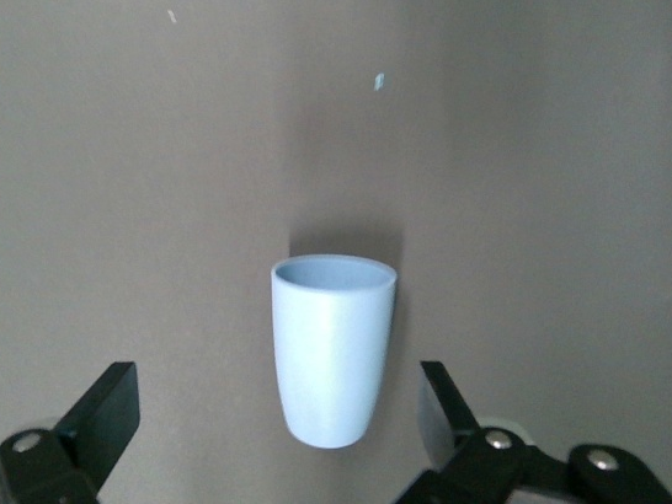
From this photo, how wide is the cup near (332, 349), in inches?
2.6 in

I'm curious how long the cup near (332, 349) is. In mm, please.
115 mm

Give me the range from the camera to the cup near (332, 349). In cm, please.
25.8 cm

